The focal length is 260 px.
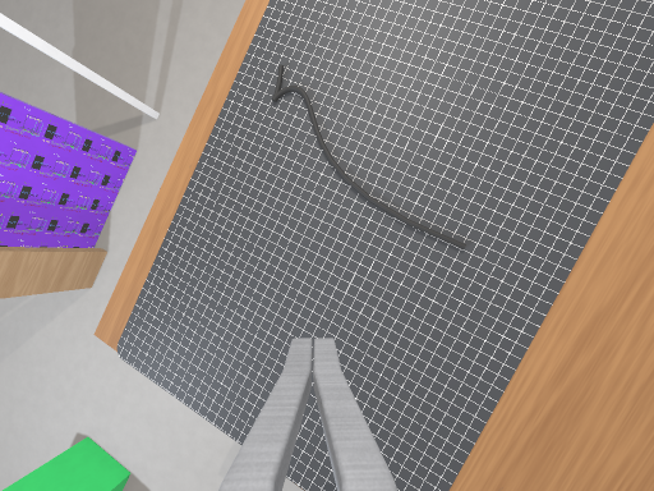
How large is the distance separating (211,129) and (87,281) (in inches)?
66.25

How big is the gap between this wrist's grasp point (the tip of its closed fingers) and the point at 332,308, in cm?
17.3

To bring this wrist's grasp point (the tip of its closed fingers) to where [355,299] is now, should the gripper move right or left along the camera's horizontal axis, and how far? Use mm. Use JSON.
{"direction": "right", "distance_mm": 37}

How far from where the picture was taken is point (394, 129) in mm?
281

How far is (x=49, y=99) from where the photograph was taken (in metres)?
1.617

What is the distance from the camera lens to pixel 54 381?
1547 mm

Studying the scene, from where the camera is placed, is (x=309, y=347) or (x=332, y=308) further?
(x=332, y=308)

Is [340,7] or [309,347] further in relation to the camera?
[340,7]

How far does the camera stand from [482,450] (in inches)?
10.18

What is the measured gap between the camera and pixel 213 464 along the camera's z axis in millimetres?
1330

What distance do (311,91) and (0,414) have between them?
267.9 cm

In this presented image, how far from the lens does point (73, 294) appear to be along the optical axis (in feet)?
5.043

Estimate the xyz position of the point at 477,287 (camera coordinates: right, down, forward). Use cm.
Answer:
(14.8, 4.1, 26.1)

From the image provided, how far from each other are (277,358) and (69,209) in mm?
1615

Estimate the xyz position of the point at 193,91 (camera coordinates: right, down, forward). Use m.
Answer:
(-0.715, -0.825, 1.415)

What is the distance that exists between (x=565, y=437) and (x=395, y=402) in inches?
6.06

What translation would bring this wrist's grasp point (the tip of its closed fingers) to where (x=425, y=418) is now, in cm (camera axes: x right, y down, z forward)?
(10.6, 12.9, 14.9)

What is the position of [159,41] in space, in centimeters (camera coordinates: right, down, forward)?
(-93.4, -113.3, 146.8)

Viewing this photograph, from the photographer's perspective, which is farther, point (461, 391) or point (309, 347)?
point (461, 391)

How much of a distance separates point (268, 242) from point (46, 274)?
5.254ft

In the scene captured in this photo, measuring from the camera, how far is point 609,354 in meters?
0.240

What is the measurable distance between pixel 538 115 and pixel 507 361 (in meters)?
0.238

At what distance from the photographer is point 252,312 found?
1.009 ft

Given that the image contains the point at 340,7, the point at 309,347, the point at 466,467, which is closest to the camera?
the point at 309,347

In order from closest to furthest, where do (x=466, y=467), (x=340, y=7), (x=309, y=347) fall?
(x=309, y=347), (x=466, y=467), (x=340, y=7)

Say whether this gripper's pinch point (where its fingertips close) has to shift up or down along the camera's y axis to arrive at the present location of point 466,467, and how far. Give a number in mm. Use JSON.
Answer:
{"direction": "down", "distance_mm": 173}

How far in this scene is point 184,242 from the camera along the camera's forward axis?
328mm
